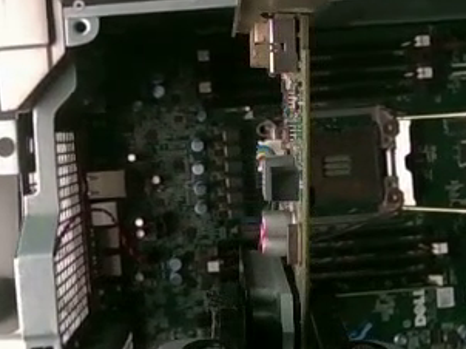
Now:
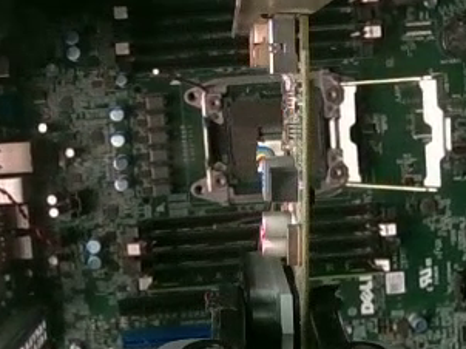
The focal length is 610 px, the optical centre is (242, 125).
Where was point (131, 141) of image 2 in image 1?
[209, 169]
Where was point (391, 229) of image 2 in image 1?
[443, 248]
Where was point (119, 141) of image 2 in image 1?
[199, 169]
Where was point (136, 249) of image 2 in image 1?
[215, 266]
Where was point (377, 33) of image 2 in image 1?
[428, 74]
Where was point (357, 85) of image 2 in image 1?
[411, 120]
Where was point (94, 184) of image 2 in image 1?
[175, 208]
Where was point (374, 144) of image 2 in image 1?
[425, 171]
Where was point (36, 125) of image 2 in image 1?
[125, 155]
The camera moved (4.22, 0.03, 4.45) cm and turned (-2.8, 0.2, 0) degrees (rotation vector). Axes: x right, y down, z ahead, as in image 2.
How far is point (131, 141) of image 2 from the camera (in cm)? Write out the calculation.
In image 1: (209, 169)
Lens distortion: small
Without the rotation = (209, 169) rotated by (2.8, -0.2, 0) degrees = (207, 139)
Disparity in x = 207 - 131 = 76 px
Pixels from centre = 207 - 242 = -35 px
Depth = (focal length × move right - pixels from centre × move ahead) / disparity = (610 × 4.22 - (-35) × 4.45) / 76 = (2574.2 - (-155.75)) / 76 = 2729.95 / 76 = 35.9 cm
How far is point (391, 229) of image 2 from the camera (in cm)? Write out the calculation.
In image 1: (443, 248)
Lens distortion: small
Without the rotation = (443, 248) rotated by (2.8, -0.2, 0) degrees = (439, 217)
Disparity in x = 439 - 391 = 48 px
Pixels from centre = 439 - 242 = 197 px
Depth = (focal length × move right - pixels from centre × move ahead) / disparity = (610 × 4.22 - 197 × 4.45) / 48 = (2574.2 - 876.65) / 48 = 1697.55 / 48 = 35.4 cm
